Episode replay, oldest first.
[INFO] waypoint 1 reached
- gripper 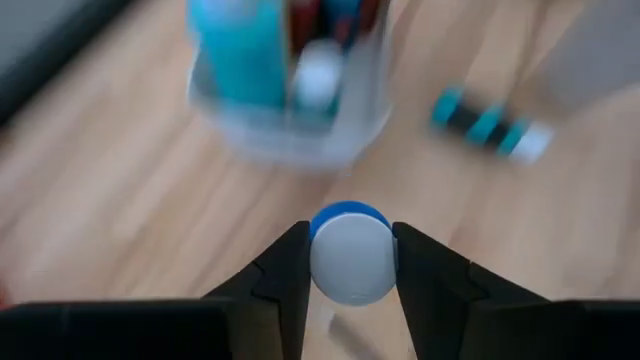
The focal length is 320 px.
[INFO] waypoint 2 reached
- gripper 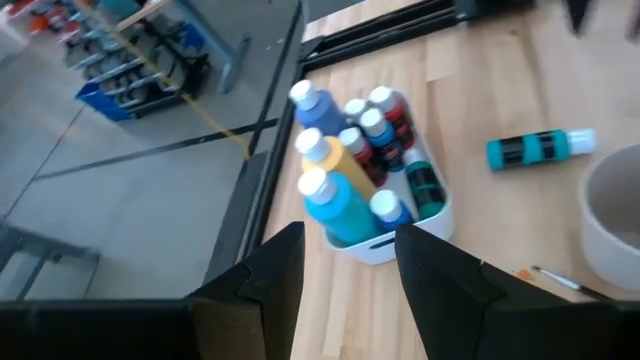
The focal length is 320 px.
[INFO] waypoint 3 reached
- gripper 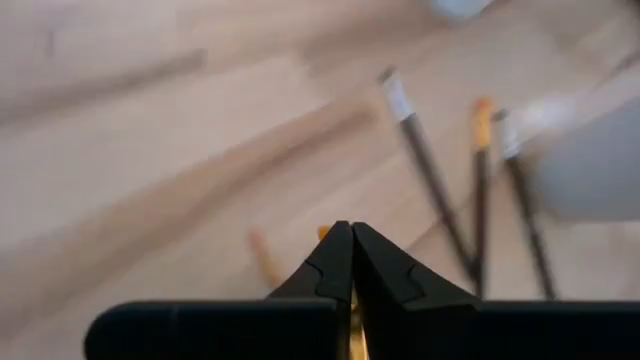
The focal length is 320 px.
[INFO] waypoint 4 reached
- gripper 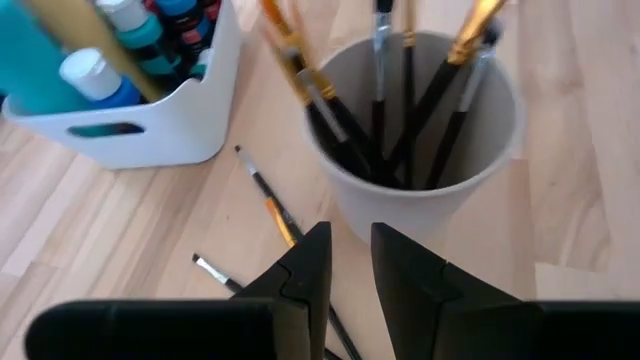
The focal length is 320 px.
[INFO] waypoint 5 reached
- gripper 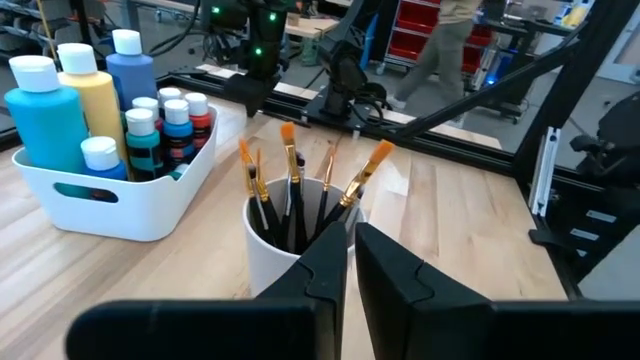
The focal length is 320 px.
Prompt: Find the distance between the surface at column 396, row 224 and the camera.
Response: 17.0 in, roughly.

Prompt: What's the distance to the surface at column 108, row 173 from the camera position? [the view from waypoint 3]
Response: It's about 5.3 in away.

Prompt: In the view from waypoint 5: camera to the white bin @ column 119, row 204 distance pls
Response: Its depth is about 12.0 in.

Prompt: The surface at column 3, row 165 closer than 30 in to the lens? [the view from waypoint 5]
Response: Yes

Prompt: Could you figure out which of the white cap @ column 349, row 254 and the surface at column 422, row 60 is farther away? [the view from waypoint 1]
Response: The surface at column 422, row 60 lies farther out.

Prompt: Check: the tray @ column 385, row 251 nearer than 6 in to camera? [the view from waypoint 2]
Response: No

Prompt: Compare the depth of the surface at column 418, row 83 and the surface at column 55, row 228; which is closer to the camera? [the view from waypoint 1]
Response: Closer: the surface at column 55, row 228

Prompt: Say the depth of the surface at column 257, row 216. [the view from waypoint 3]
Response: It's about 6.0 in away.

